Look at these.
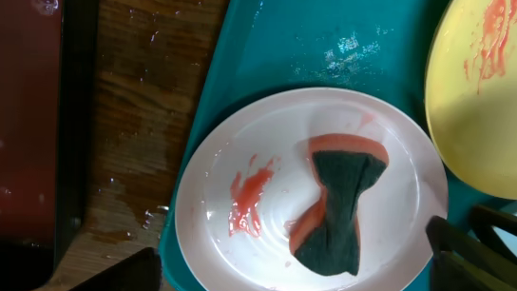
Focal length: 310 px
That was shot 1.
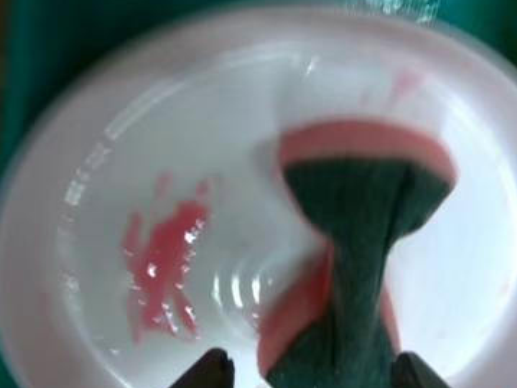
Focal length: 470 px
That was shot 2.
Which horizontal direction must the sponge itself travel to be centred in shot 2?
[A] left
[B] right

[A] left

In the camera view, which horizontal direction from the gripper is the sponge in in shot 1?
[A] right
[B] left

[A] right

